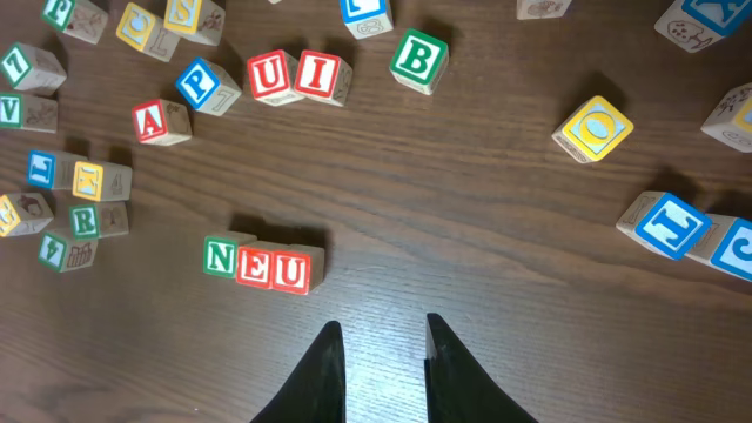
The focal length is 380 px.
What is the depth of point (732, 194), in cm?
23.9
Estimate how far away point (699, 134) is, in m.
0.241
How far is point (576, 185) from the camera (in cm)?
26.0
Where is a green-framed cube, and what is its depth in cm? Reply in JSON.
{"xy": [421, 56], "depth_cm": 25.0}
